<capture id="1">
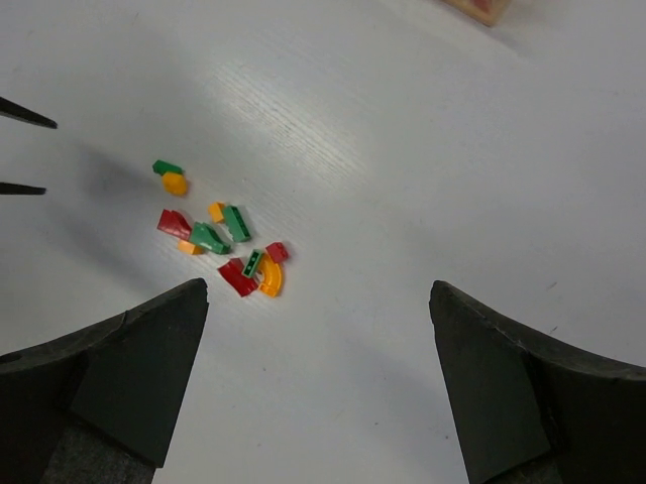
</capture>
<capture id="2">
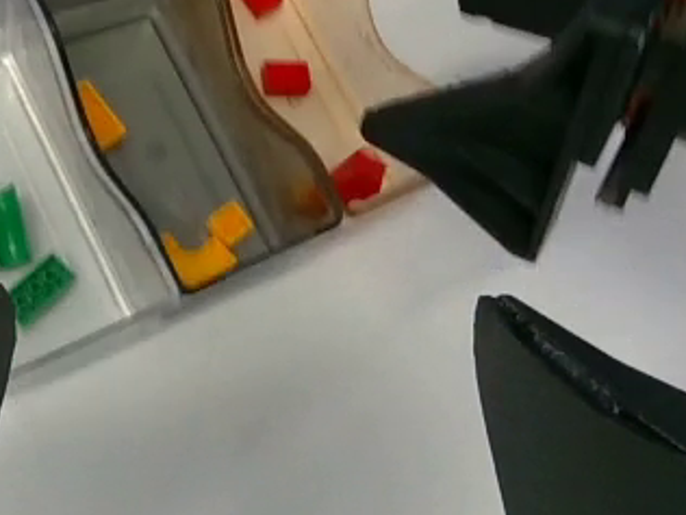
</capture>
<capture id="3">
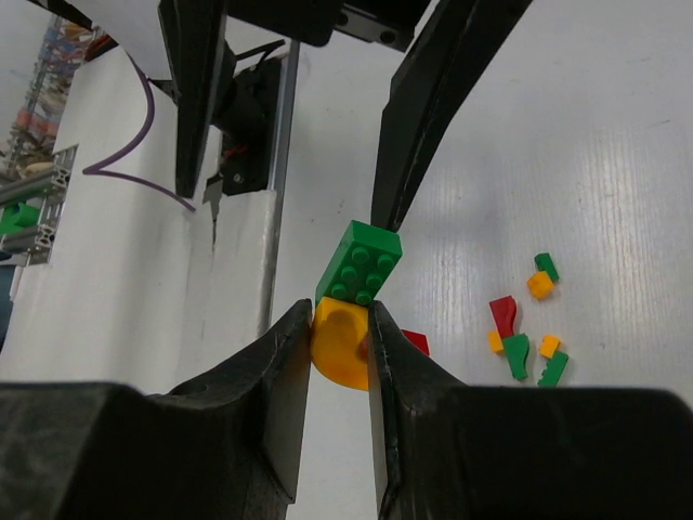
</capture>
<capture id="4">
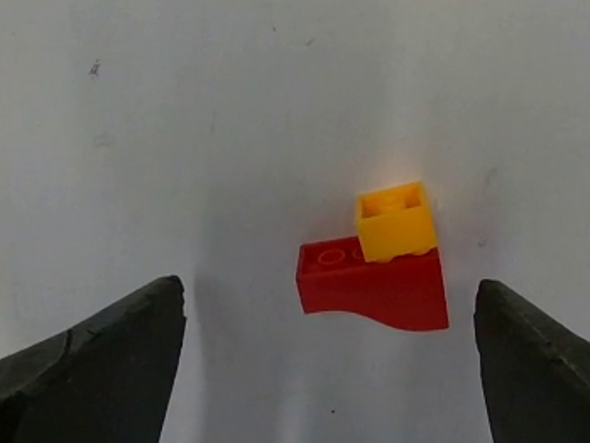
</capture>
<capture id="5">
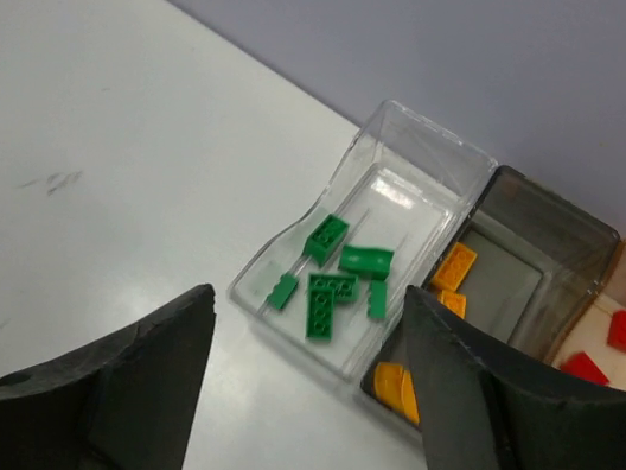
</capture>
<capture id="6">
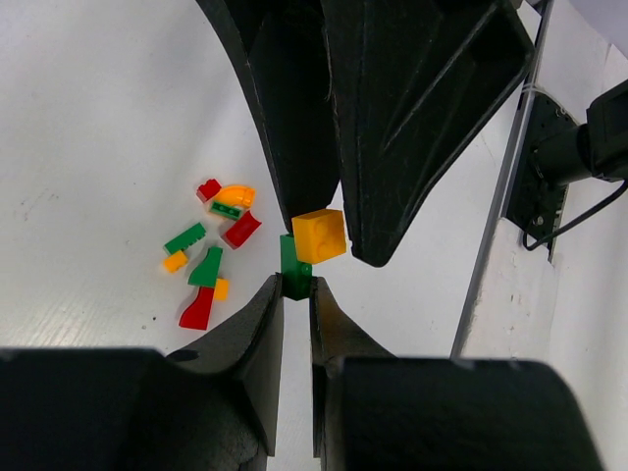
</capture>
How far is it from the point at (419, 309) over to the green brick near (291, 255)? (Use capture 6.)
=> approx. 27.9cm
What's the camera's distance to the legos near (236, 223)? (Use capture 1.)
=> approx. 33.9cm
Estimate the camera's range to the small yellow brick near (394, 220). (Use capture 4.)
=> approx. 13.9cm
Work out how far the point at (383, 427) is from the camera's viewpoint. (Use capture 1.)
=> approx. 33.5cm
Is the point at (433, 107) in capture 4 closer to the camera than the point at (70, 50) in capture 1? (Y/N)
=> Y
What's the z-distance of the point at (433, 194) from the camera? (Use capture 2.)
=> approx. 46.5cm
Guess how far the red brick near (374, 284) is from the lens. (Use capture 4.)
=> approx. 14.5cm
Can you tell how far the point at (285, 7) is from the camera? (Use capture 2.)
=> approx. 46.2cm
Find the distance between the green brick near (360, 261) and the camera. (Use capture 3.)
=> approx. 12.3cm
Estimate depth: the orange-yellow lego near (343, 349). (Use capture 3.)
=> approx. 13.5cm
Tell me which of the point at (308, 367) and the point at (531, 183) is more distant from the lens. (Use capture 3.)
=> the point at (531, 183)
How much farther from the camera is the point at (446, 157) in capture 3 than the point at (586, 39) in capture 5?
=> 21.9cm
